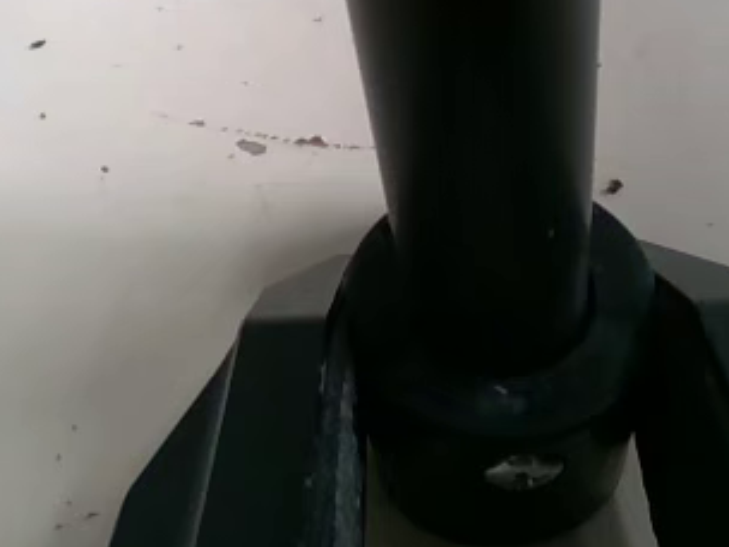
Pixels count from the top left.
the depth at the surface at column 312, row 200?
12.2 cm
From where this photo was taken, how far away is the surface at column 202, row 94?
13.5 cm
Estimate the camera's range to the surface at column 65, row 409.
10.7 cm
